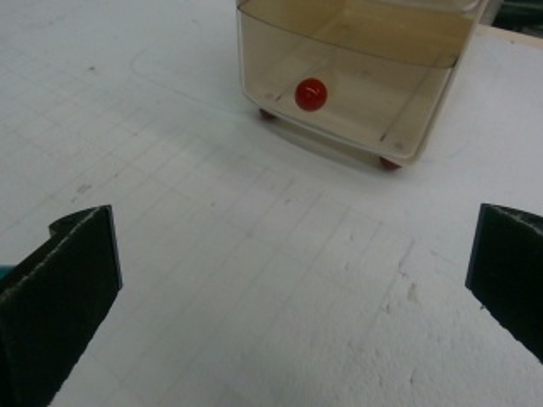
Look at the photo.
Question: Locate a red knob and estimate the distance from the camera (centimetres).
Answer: (309, 94), 19.4 cm

